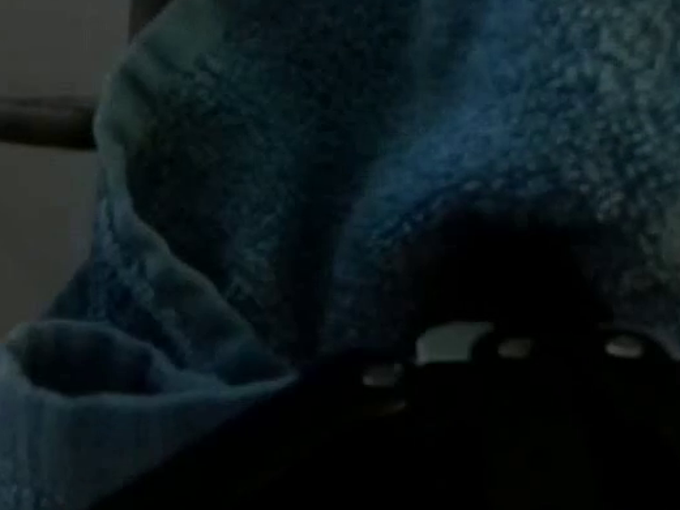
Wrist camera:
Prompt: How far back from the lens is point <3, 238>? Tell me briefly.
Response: The camera is 20.9 cm from point <3, 238>.

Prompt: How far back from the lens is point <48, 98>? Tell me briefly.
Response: The camera is 20.3 cm from point <48, 98>.

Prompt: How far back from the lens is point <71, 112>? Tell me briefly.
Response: The camera is 15.3 cm from point <71, 112>.

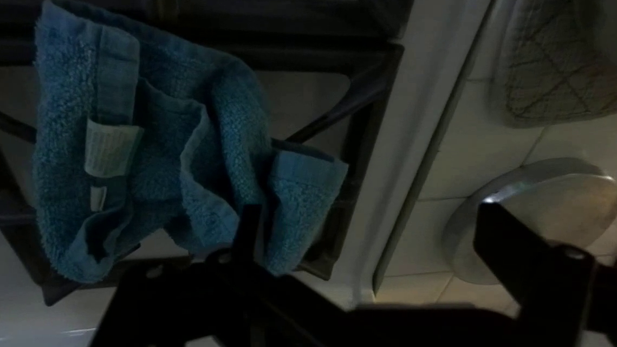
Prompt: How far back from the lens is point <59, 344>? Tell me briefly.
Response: The camera is 40.0 cm from point <59, 344>.

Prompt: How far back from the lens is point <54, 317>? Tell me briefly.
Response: The camera is 36.7 cm from point <54, 317>.

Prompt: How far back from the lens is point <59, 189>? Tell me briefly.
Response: The camera is 20.6 cm from point <59, 189>.

